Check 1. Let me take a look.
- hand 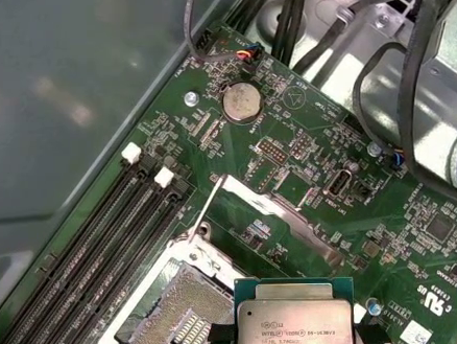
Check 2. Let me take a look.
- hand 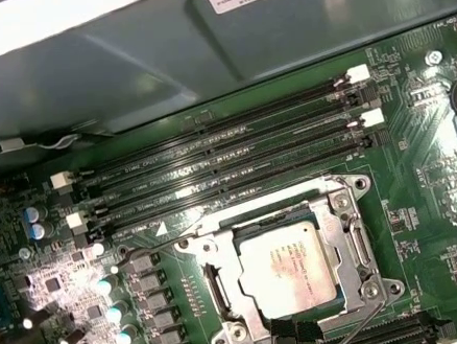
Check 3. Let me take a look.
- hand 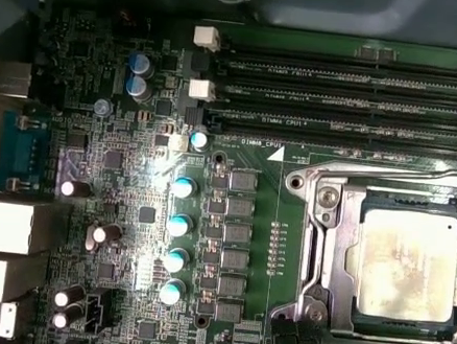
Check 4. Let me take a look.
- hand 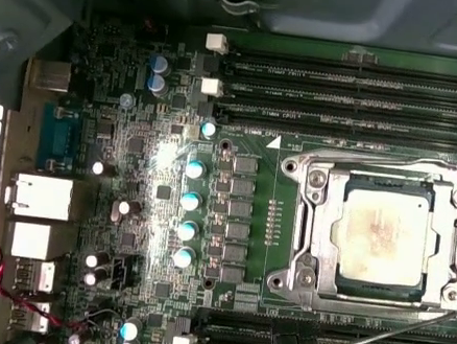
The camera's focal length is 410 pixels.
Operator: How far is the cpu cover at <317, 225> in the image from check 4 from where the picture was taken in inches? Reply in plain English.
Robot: From the lens, the cpu cover at <317, 225> in the image from check 4 is about 7.4 inches away.
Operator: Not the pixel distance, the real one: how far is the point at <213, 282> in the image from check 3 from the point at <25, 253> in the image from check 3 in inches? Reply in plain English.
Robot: A string stretched from the point at <213, 282> in the image from check 3 to the point at <25, 253> in the image from check 3 would measure 2.7 inches.
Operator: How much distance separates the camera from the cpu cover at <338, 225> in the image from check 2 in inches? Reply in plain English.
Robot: As far as I can tell, the cpu cover at <338, 225> in the image from check 2 is 7.7 inches from the camera.
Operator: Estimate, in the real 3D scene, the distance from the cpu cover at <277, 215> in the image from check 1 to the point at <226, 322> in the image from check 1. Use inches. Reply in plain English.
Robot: In the real scene, the cpu cover at <277, 215> in the image from check 1 and the point at <226, 322> in the image from check 1 are separated by 2.4 inches, point to point.
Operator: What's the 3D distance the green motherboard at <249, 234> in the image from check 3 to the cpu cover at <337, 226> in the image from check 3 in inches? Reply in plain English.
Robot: The distance separating the green motherboard at <249, 234> in the image from check 3 and the cpu cover at <337, 226> in the image from check 3 is roughly 1.4 inches.
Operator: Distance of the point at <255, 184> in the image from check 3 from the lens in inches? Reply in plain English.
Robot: Measured from the camera, the point at <255, 184> in the image from check 3 is 6.5 inches away.
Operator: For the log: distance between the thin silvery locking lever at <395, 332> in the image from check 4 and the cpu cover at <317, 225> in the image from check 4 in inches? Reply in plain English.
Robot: The distance from the thin silvery locking lever at <395, 332> in the image from check 4 to the cpu cover at <317, 225> in the image from check 4 is 2.5 inches.
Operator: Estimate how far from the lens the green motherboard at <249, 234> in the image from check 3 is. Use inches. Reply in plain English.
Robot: The image puts the green motherboard at <249, 234> in the image from check 3 at a depth of 6.4 inches.
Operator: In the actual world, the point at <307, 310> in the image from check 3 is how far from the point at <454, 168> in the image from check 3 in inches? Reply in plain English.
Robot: The distance of the point at <307, 310> in the image from check 3 from the point at <454, 168> in the image from check 3 is about 3.3 inches.
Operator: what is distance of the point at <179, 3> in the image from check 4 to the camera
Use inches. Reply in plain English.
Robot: The z-distance from the camera to the point at <179, 3> in the image from check 4 is 7.3 inches.
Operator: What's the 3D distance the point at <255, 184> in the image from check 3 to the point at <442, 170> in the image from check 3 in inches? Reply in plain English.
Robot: Straight-line distance, the point at <255, 184> in the image from check 3 to the point at <442, 170> in the image from check 3: 3.0 inches.
